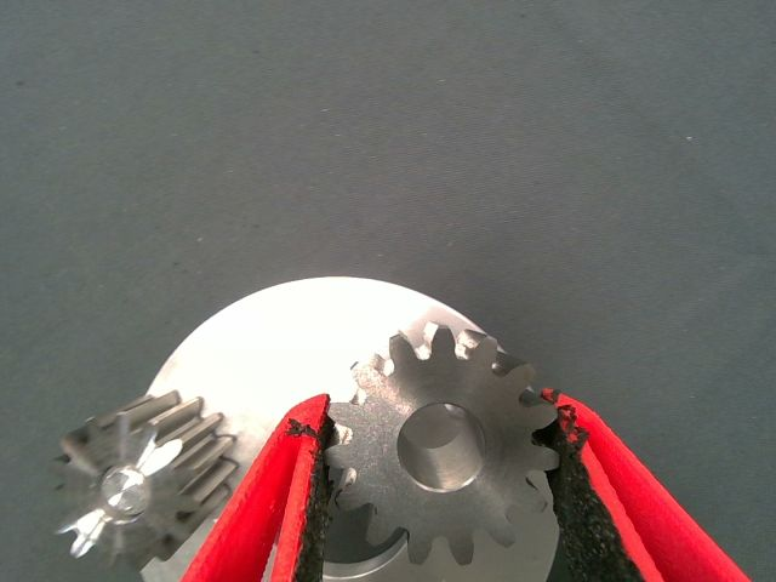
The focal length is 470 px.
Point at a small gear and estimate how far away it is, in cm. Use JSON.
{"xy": [434, 449], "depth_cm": 9.2}
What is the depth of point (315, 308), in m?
0.143
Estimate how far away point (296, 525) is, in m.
0.064
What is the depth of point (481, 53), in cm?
14.7
